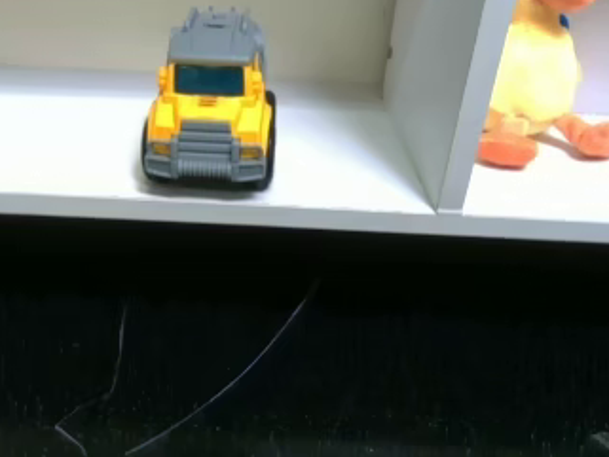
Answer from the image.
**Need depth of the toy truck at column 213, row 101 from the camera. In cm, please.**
27.5 cm

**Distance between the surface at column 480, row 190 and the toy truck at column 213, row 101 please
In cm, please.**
14.2 cm

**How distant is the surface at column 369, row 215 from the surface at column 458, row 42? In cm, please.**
8.5 cm

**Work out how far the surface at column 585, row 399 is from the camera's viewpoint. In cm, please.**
33.0 cm

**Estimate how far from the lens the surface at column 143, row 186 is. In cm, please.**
29.8 cm

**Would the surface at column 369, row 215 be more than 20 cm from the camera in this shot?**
yes

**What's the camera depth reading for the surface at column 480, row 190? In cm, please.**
32.2 cm

